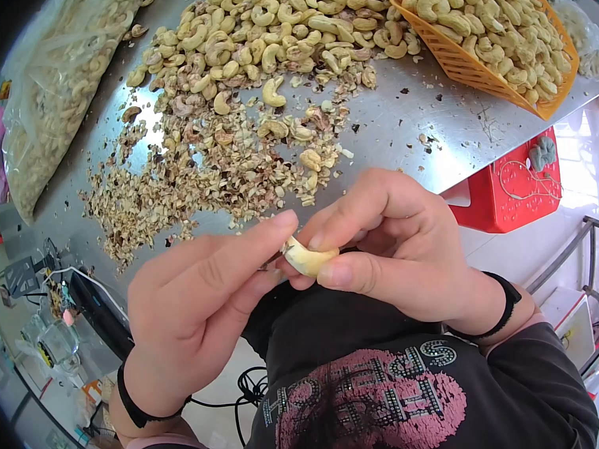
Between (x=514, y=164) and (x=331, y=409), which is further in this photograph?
(x=514, y=164)

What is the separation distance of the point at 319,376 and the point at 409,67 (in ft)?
0.99

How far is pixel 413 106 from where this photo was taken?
7.03 inches

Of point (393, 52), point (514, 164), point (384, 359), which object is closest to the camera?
point (393, 52)

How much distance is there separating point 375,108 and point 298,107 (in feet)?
0.22

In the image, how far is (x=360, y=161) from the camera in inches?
7.69

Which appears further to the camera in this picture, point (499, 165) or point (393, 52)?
point (499, 165)

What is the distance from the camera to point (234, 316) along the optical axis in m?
0.11

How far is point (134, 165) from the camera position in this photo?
8.57 inches

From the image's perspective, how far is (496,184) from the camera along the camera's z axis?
0.37 metres

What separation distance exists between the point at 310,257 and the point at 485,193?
0.49 metres

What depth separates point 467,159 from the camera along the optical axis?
18.2 cm

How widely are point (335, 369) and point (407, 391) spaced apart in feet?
0.25

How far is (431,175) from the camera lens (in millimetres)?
190

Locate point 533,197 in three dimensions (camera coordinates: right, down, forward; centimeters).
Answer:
(53.0, -7.6, 36.1)

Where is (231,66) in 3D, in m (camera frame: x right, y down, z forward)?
(-0.060, -0.131, 0.166)

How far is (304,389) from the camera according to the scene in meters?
0.19

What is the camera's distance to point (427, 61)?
0.16 m

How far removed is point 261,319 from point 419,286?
0.35 metres

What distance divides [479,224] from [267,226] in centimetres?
54.4

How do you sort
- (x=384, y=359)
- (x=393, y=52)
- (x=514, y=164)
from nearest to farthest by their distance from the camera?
1. (x=393, y=52)
2. (x=384, y=359)
3. (x=514, y=164)

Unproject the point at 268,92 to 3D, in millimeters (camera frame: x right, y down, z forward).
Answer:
(-29, -111, 183)

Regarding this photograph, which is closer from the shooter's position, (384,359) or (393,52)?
(393,52)
